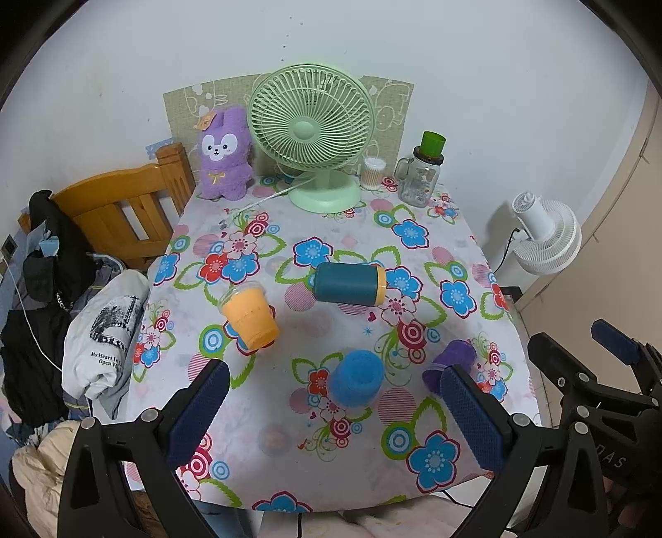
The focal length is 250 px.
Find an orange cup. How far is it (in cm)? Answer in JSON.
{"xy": [249, 317], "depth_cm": 33.7}
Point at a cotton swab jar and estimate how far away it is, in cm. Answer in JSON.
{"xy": [373, 173], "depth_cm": 57.5}
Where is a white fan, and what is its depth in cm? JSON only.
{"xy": [545, 234], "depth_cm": 59.7}
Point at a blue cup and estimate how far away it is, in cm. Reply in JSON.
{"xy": [357, 383], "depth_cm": 27.5}
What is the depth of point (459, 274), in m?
0.478
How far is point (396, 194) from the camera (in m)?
0.614
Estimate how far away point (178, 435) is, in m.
0.063
